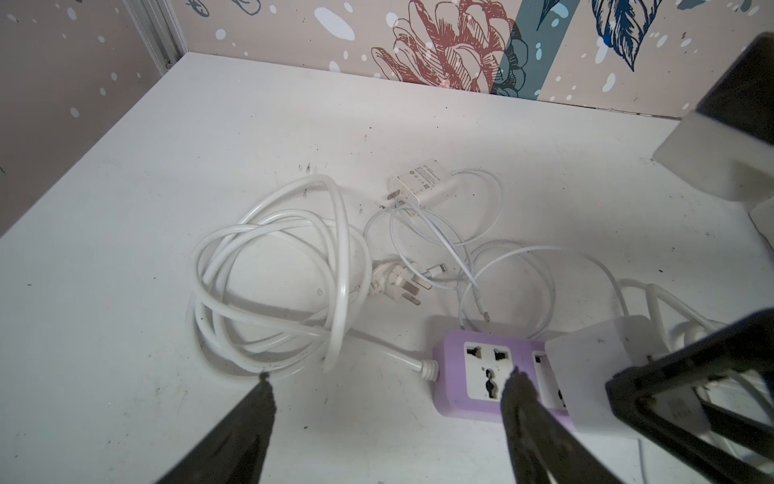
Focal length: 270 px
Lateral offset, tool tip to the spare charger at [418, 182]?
Right 0.037 m.
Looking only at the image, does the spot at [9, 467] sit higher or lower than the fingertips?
Lower.
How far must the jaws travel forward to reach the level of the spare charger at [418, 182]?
0.214 m.
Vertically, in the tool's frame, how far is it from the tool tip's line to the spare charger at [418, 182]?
Up 0.008 m.
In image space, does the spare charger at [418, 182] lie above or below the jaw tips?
Above.
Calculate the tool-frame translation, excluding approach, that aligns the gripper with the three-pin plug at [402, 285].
Right 0.016 m, down 0.047 m.
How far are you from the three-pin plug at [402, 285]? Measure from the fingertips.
0.133 m.
